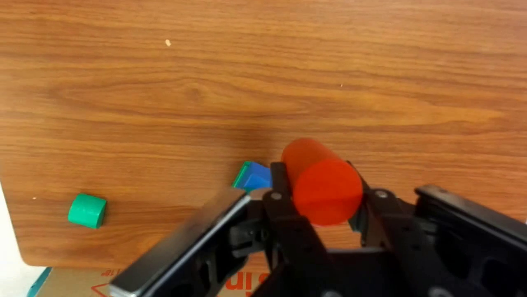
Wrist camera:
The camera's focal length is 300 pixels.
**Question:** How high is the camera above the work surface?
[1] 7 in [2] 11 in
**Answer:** 2

